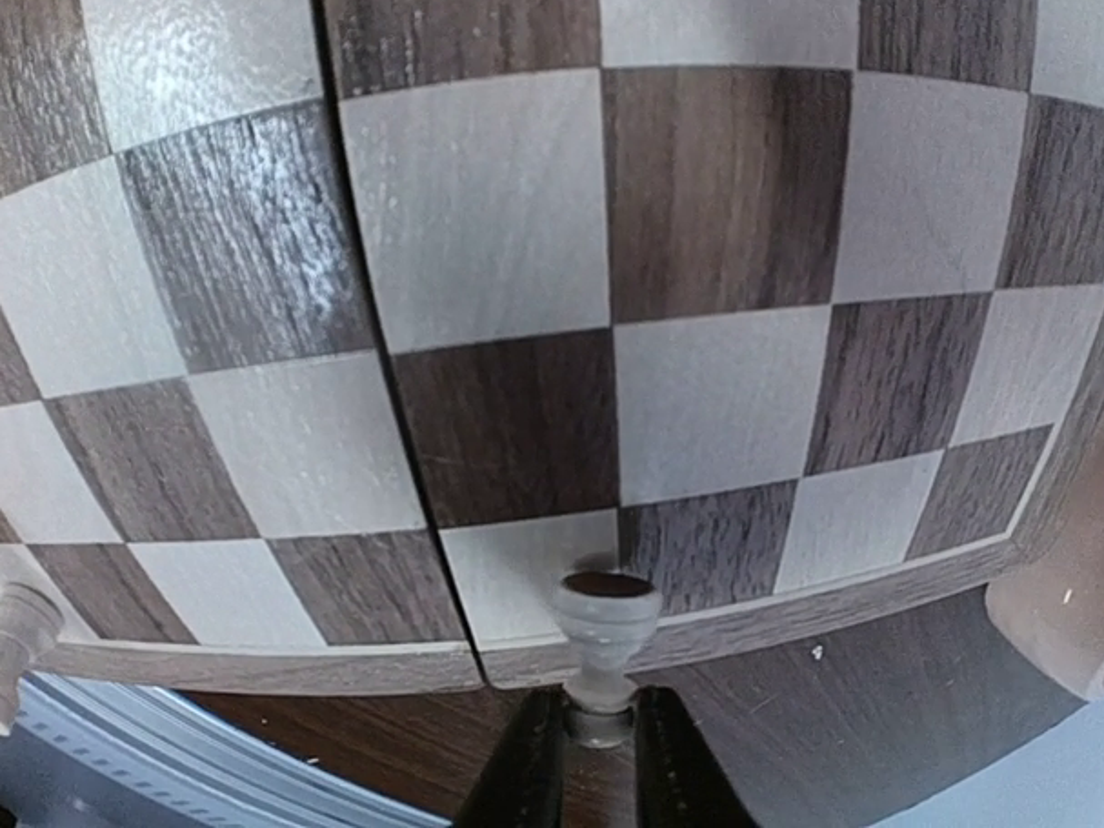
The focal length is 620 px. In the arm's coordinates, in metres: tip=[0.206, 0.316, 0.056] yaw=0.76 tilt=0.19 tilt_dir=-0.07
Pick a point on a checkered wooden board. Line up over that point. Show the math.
Checkered wooden board: at (737, 241)
Spot straight below the gripper: (600, 716)
Error right in the image ≈ 0.019 m
Error up in the image ≈ 0.071 m
Image right, in the arm's axes = (cos(yaw), sin(yaw)) = (cos(0.76), sin(0.76)) = (0.725, 0.689)
Image up, in the arm's axes = (-sin(yaw), cos(yaw)) = (-0.689, 0.725)
Move = error right * image right + error up * image up = 0.019 * (0.725, 0.689) + 0.071 * (-0.689, 0.725) = (-0.035, 0.065) m
New position = tip + move = (0.206, 0.316) + (-0.035, 0.065) = (0.171, 0.381) m
Length of the move = sqrt((-0.035)^2 + 0.065^2) = 0.074 m
Lined up already (within 0.02 m)? 0.074 >= 0.02, so no
